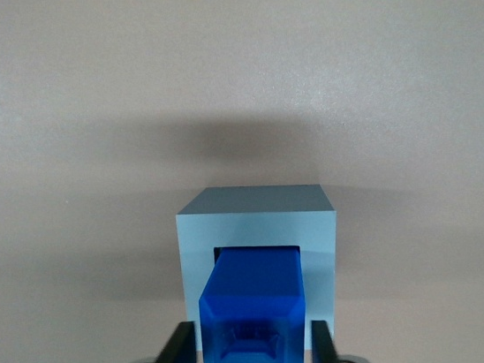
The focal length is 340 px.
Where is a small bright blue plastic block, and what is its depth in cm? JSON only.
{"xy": [252, 299], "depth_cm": 14.9}
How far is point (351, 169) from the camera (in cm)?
26.3
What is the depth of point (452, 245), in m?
0.278
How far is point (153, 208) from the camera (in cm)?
27.4
